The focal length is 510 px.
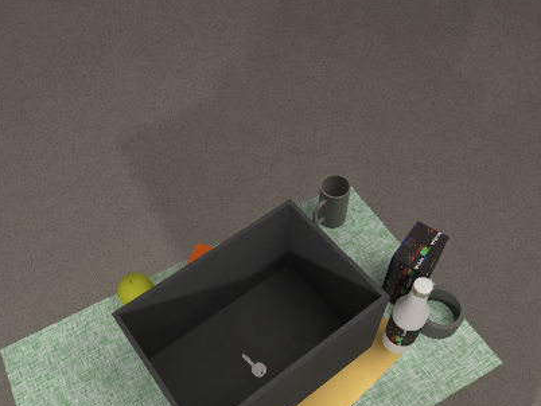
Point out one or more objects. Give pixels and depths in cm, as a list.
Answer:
- box [413,260]: 93.9 cm
- bottle [408,317]: 87.6 cm
- mug [333,205]: 111.1 cm

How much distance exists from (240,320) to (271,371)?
12.7 cm

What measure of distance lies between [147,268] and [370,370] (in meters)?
1.15

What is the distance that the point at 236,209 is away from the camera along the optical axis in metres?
2.07

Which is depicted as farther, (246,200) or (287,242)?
(246,200)

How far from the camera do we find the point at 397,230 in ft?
6.50

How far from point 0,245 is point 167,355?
1329 mm

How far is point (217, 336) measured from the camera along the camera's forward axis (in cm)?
102.0

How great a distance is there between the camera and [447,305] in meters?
1.05

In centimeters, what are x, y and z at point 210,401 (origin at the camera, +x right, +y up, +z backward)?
(-11.4, -37.9, -94.0)

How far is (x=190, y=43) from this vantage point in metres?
2.73

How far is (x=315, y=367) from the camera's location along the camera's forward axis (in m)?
0.83

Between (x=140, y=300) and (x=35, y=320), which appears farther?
(x=35, y=320)

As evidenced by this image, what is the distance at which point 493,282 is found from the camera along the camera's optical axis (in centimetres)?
183.2

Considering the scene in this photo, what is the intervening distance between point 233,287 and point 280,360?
0.17 meters

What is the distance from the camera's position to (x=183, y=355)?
3.272ft

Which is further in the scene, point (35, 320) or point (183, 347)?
point (35, 320)

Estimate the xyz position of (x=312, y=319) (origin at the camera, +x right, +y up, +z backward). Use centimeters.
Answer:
(8.8, -24.0, -103.9)
